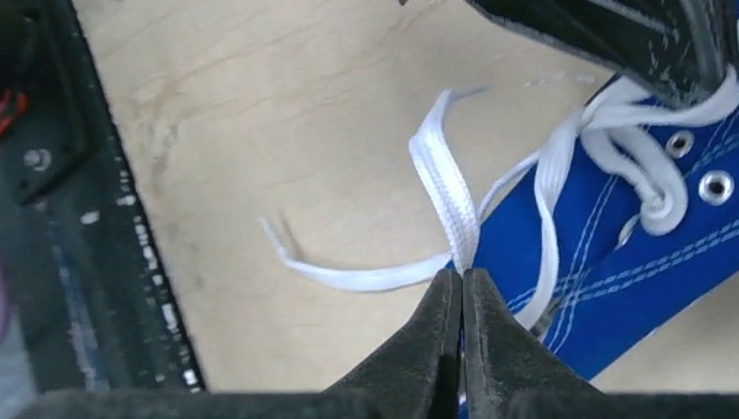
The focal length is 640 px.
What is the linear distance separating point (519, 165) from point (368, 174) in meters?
0.08

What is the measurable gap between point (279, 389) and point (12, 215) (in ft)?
0.75

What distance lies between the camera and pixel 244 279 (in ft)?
1.11

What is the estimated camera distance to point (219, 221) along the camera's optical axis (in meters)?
0.35

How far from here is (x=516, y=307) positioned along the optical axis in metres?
0.21

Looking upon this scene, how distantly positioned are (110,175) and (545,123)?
10.28 inches

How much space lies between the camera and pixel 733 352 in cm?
21.2

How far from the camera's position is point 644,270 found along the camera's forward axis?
179 mm

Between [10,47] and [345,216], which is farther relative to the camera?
[10,47]

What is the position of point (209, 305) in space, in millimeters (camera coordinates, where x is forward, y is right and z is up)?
(349, -82, -51)

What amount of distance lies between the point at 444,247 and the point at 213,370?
0.477ft

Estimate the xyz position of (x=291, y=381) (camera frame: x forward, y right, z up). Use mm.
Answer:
(316, -37, -84)

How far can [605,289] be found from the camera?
182mm

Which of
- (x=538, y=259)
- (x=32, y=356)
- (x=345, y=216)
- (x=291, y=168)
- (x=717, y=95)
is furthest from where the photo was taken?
(x=32, y=356)

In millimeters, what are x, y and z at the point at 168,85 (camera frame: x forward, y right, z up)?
(384, -113, 71)

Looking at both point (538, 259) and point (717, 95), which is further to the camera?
point (538, 259)

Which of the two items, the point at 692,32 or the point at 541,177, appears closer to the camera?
the point at 692,32

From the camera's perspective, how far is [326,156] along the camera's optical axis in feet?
1.05

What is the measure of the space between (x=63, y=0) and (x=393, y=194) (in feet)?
0.92

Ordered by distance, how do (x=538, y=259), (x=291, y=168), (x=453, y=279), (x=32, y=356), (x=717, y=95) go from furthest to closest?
(x=32, y=356) > (x=291, y=168) > (x=538, y=259) > (x=717, y=95) > (x=453, y=279)

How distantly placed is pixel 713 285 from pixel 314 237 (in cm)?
18.9

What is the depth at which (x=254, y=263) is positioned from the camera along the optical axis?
0.34m

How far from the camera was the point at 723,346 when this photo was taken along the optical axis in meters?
0.21
